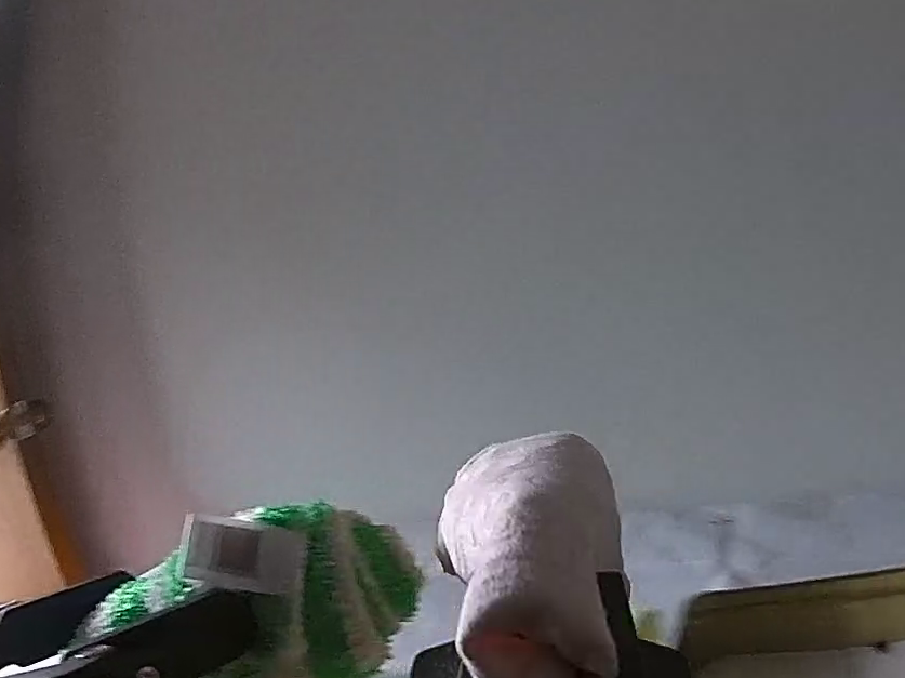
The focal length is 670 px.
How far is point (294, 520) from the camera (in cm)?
16.9
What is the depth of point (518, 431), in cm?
60.3
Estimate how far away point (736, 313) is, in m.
0.51
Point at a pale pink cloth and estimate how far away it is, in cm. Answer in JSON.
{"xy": [532, 513], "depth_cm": 10.9}
